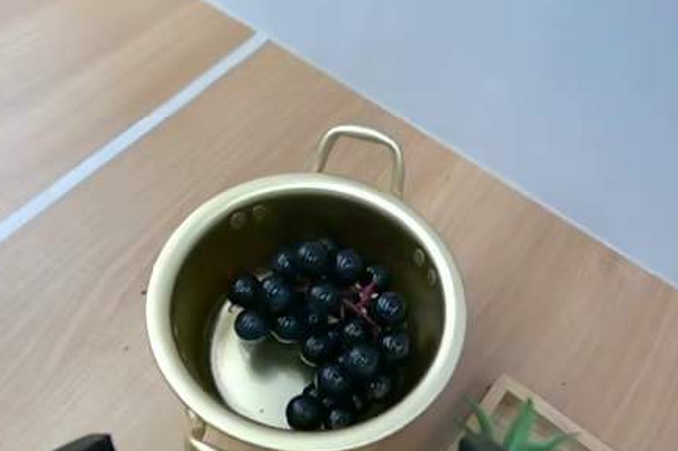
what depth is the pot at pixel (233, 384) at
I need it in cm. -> about 35.8 cm
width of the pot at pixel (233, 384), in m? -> about 0.163 m
